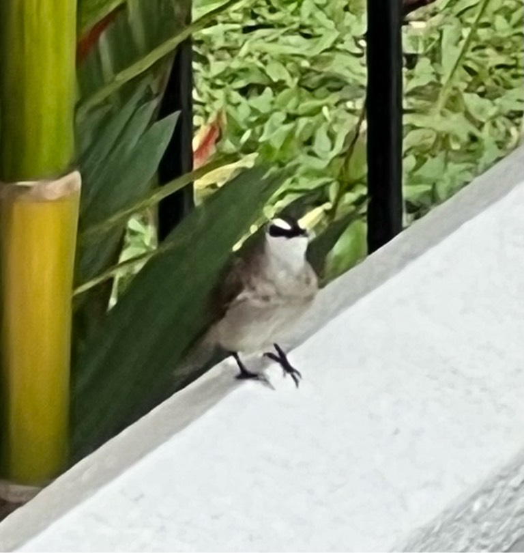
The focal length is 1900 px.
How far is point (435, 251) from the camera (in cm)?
148.2
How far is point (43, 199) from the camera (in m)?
1.195
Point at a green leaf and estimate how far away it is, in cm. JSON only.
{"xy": [161, 315], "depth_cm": 137.3}
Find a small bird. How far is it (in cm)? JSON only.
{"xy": [265, 295], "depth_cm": 134.6}
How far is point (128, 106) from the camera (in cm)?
135.6
